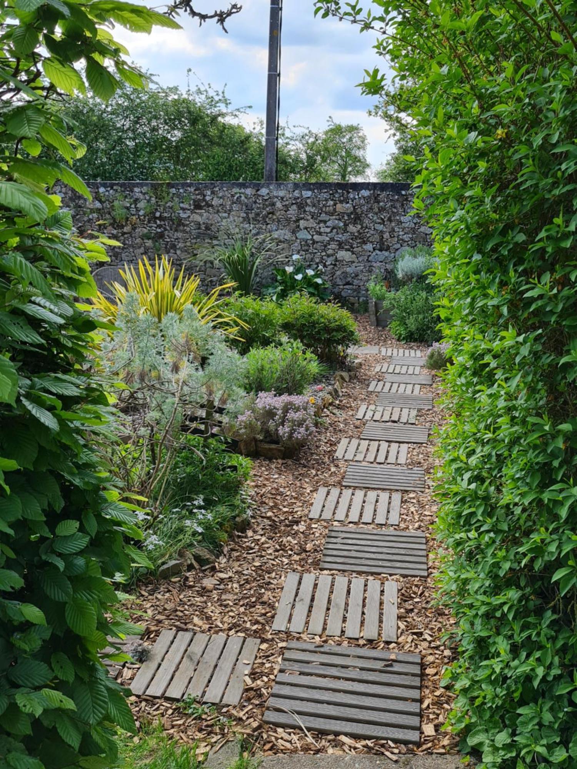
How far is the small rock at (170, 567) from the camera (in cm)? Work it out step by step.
Edge pixels: (157, 575), (185, 562)
Physical size: about 14.9 cm
Size in pixels = sqrt((185 - 157)^2 + (575 - 562)^2) = 31 px
Focal length: about 630 px
Distance from the camera = focal length * physical size / size in pixels = 630 * 14.9 / 31 = 302.8 cm
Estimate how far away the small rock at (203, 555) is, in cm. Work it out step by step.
Edge pixels: (193, 547), (211, 565)
Physical size: about 13.2 cm
Size in pixels = sqrt((211 - 193)^2 + (565 - 547)^2) = 25 px
Distance from the camera = focal length * physical size / size in pixels = 630 * 13.2 / 25 = 332.6 cm
